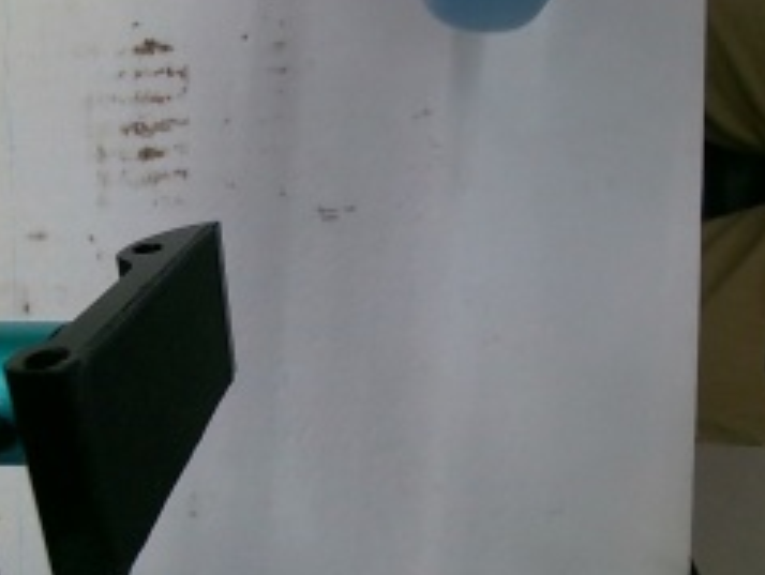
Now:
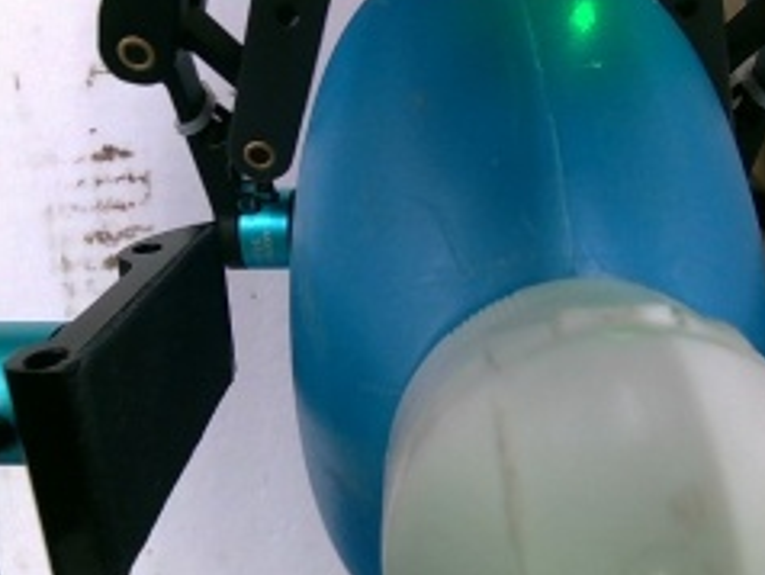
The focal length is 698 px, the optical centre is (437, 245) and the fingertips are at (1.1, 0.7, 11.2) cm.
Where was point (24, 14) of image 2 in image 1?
out of view
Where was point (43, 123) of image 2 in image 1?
[88, 16]
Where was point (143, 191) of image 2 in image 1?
[180, 85]
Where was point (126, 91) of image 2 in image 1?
out of view
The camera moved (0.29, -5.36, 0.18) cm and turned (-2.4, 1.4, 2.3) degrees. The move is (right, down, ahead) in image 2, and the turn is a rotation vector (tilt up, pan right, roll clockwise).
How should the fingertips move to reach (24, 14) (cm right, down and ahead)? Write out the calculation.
Match in image 1: out of view, so can't triangulate
Estimated depth ≈ 28.1 cm
Right of the camera ≈ -16.8 cm
Down from the camera ≈ -9.4 cm
From the fingertips = (right, down, depth) − fingertips = (-16.8, -9.4, 28.1) − (1.1, 0.7, 11.2) = (-17.9, -10.1, 16.9) cm
Between the fingers? no
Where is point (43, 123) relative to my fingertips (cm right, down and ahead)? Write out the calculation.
Match in image 1: (88, 16)
Lens distortion: small
Corrected for the turn = (88, 16) rotated by (2.4, -1.4, -2.3) degrees = (51, -5)
Shift in y = -5 − 123 = -128 px
Pixels from centre = -5 − 245 = -250 px
Depth = (focal length × move down − pixels from centre × move ahead) ÷ shift = (698 × (-5.36) − (-250) × 0.18) ÷ (-128) = (-3741.28 − (-45)) ÷ (-128) = -3696.28 ÷ (-128) = 28.9 cm
Right of the camera ≈ -16.5 cm
Down from the camera ≈ -5.1 cm
From the fingertips = (right, down, depth) − fingertips = (-16.5, -5.1, 28.9) − (1.1, 0.7, 11.2) = (-17.6, -5.8, 17.7) cm
Between the fingers? no
